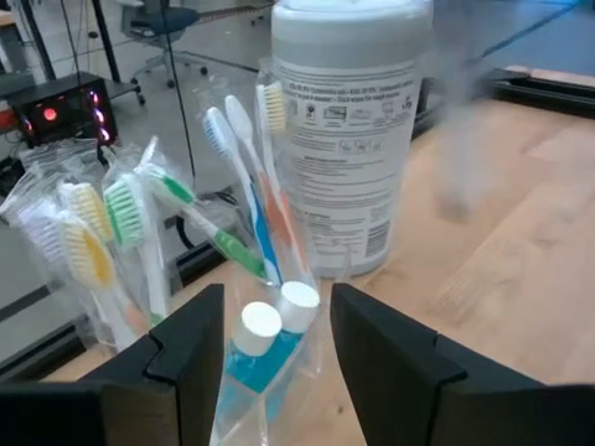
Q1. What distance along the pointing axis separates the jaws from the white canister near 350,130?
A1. Around 168 millimetres to go.

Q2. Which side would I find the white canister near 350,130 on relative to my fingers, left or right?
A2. Right, judging by the image.

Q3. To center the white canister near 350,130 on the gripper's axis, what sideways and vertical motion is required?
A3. The gripper should go 61 millimetres to the right and 25 millimetres up.

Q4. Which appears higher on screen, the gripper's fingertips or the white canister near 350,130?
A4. In the camera image, the white canister near 350,130 appears higher than the gripper's fingertips.

